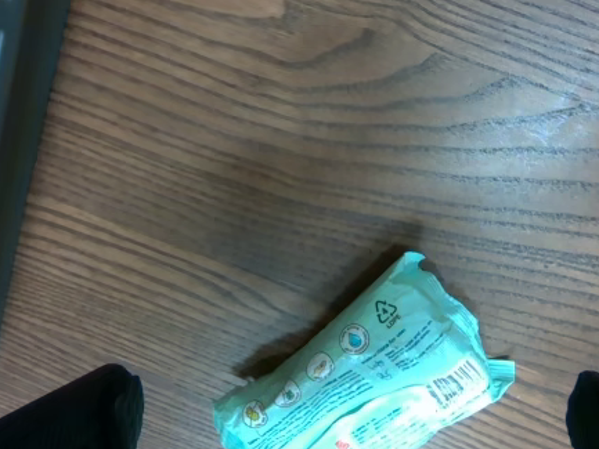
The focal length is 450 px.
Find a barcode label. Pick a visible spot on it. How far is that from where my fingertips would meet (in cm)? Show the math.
Where the fingertips would meet: pixel (346, 392), depth ≈ 9.5 cm
Barcode label: pixel (462, 384), depth ≈ 19.7 cm
Forward = object depth - fingertip depth = 19.7 - 9.5 = 10.2 cm
Right of the fingertips ≈ 5.0 cm
Down from the fingertips ≈ 3.3 cm
Straight-line distance = sqrt(forward^2 + right^2 + down^2) = sqrt(10.2^2 + 5.0^2 + 3.3^2) = 11.8 cm
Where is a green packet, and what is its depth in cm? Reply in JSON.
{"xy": [392, 375], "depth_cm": 19.3}
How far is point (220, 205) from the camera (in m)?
0.212
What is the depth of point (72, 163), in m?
0.215
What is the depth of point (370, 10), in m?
0.188
